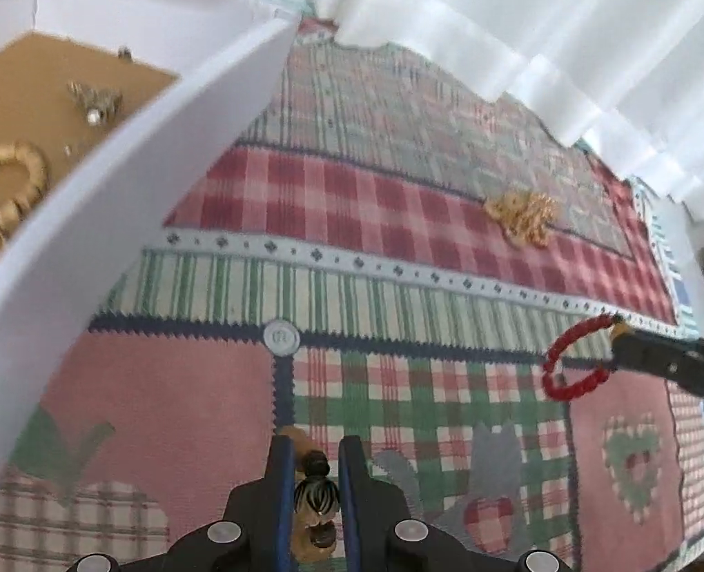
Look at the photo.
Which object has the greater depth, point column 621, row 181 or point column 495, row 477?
Point column 621, row 181

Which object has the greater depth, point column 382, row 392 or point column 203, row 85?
Point column 382, row 392

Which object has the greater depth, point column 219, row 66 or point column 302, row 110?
Point column 302, row 110

